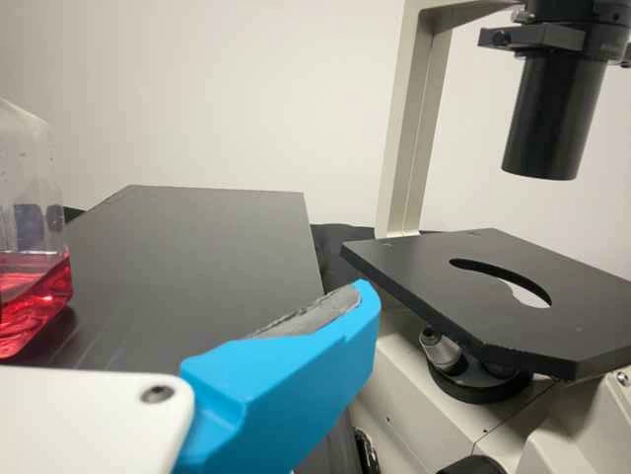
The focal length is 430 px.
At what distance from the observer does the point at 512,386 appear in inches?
11.93

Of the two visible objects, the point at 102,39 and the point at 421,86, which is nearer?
the point at 421,86

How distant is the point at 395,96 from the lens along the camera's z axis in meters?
0.39

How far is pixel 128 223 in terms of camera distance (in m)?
0.45

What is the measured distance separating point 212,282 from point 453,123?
80.4 centimetres

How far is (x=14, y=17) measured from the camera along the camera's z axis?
875 millimetres

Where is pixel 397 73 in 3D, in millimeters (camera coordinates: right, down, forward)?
(72, -144, 381)

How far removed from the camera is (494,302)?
27.6cm

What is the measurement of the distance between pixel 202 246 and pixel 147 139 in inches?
26.39

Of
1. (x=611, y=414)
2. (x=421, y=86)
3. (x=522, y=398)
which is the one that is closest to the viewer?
(x=611, y=414)

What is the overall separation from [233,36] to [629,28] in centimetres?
81.0

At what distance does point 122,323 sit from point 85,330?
20 mm

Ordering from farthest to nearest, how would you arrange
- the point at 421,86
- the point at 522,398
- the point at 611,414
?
1. the point at 421,86
2. the point at 522,398
3. the point at 611,414

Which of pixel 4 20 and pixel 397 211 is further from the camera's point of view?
pixel 4 20

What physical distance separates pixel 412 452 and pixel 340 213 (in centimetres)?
75.4

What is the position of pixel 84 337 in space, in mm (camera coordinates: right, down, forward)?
(-134, 59, 251)

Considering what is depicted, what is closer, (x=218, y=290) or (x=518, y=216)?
(x=218, y=290)

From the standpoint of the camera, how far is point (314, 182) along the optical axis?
1.02 m

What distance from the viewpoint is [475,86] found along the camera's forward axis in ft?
3.12

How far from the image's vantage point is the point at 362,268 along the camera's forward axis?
13.05 inches

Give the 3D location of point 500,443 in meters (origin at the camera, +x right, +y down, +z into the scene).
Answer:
(0.118, 0.133, 0.279)

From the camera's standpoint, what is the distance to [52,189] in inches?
10.01

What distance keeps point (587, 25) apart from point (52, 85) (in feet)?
3.31
